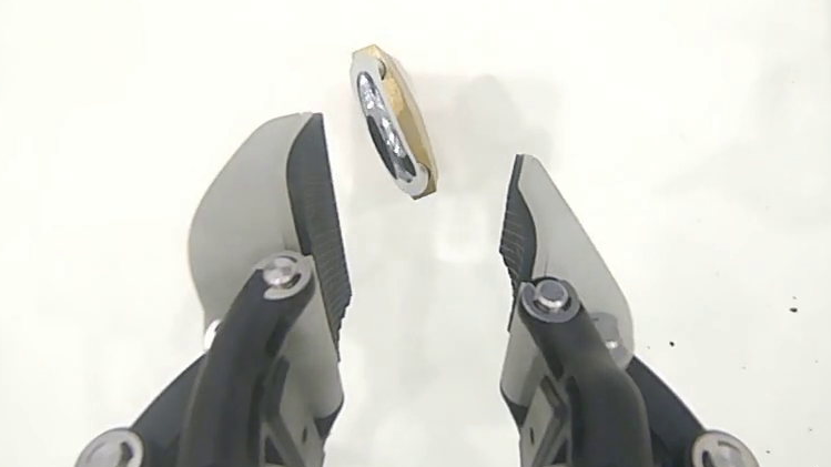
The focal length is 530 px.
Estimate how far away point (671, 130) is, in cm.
17.9
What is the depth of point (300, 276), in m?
0.081
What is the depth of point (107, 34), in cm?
18.3
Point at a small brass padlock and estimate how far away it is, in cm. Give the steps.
Position in the image: (391, 115)
Endpoints: (365, 47), (425, 196)
Size in the image = sqrt((425 - 365)**2 + (196 - 47)**2) = 161 px
True size ~ 4.1 cm
Depth = focal length * true size / size in the image = 530 * 4.1 / 161 = 13.5 cm
